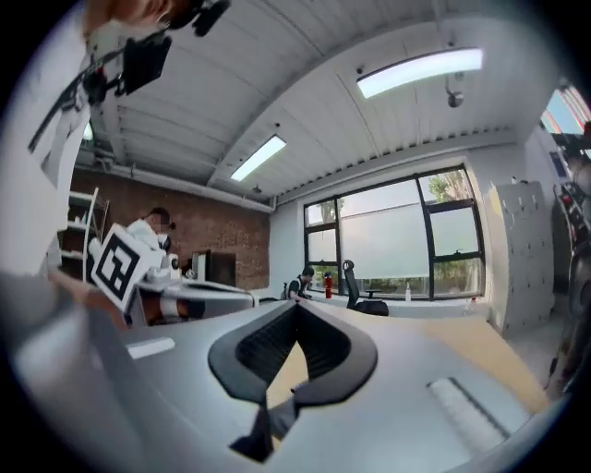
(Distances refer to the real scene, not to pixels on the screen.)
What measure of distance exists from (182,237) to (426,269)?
4414 mm

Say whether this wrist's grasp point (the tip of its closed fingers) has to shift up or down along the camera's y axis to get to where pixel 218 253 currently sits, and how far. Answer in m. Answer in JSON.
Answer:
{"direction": "down", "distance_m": 0.145}

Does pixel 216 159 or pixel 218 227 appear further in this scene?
pixel 218 227

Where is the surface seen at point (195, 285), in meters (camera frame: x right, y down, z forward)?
(-0.130, 0.064, 0.141)

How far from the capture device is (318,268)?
3.146 metres

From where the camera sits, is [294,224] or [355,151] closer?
[355,151]

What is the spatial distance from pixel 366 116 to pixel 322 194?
1746mm

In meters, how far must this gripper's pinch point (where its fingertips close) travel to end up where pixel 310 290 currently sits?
3.275

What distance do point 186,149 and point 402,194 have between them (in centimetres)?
374.0

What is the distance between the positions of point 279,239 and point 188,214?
2.197 metres

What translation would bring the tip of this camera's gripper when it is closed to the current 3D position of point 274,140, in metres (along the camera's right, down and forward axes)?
(-0.290, -1.097, 1.284)

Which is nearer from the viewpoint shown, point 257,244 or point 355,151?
point 355,151

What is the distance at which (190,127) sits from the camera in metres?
1.300

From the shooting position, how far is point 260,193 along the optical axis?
351.5 cm

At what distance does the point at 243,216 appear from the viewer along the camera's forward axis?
335.3 centimetres

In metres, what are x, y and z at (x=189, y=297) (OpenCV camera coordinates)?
(-0.107, 0.062, 0.106)

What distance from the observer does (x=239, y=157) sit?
81.23 inches

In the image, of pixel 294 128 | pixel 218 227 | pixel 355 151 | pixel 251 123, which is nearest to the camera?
pixel 251 123

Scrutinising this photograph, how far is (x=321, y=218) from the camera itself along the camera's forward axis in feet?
10.562

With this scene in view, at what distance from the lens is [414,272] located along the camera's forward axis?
1870 mm

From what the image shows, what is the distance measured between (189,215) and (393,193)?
158.09 inches

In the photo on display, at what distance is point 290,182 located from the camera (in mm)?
3023

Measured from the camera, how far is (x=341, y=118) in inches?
55.46

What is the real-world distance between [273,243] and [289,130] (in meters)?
2.771

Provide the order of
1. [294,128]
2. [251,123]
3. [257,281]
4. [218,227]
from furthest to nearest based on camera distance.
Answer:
[257,281] → [218,227] → [294,128] → [251,123]

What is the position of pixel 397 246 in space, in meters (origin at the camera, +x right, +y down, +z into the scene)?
(1.658, 0.226, 2.105)

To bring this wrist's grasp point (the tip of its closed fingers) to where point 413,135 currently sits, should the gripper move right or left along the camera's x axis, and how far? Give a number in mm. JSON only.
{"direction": "right", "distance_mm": 1652}
